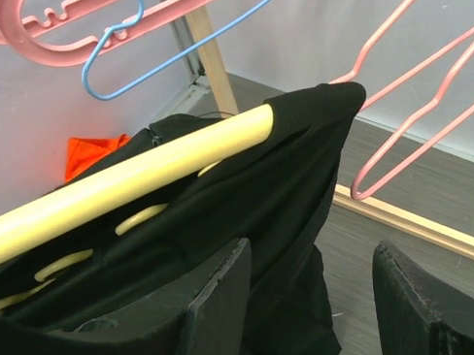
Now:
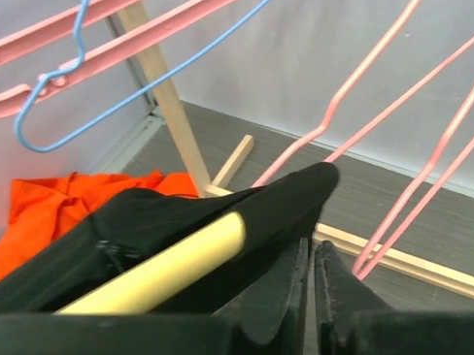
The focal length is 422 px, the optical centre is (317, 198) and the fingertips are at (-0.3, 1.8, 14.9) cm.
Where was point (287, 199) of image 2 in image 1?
[314, 103]
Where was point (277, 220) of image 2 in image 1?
[303, 116]
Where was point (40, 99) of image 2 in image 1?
[104, 50]
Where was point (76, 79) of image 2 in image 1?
[135, 33]
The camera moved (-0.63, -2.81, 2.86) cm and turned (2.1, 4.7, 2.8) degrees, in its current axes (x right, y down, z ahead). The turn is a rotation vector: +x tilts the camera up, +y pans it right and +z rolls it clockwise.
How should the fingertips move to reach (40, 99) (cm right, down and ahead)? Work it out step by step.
In image 1: (104, 50)
Lens distortion: small
Corrected for the turn = (104, 50) rotated by (-2.1, -4.7, -2.8) degrees = (55, 72)
Shift in y = 72 - 99 = -27 px
Pixels from centre = 72 - 198 = -126 px
Depth = (focal length * move down - pixels from centre * move ahead) / shift = (422 * (-2.81) - (-126) * 2.86) / (-27) = (-1185.82 - (-360.36)) / (-27) = -825.46 / (-27) = 30.6 cm
Right of the camera ~ -20.3 cm
Down from the camera ~ -7.3 cm
From the fingertips = (right, down, depth) - fingertips = (-20.3, -7.3, 30.6) - (-0.3, 1.8, 14.9) = (-20.0, -9.1, 15.7) cm
Between the fingers? no
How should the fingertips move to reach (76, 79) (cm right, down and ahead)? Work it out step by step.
In image 1: (135, 33)
Lens distortion: small
Corrected for the turn = (135, 33) rotated by (-2.1, -4.7, -2.8) degrees = (87, 54)
Shift in y = 54 - 79 = -25 px
Pixels from centre = 54 - 198 = -144 px
Depth = (focal length * move down - pixels from centre * move ahead) / shift = (422 * (-2.81) - (-144) * 2.86) / (-25) = (-1185.82 - (-411.84)) / (-25) = -773.98 / (-25) = 31.0 cm
Right of the camera ~ -17.9 cm
Down from the camera ~ -8.9 cm
From the fingertips = (right, down, depth) - fingertips = (-17.9, -8.9, 31.0) - (-0.3, 1.8, 14.9) = (-17.6, -10.7, 16.1) cm
Between the fingers? no
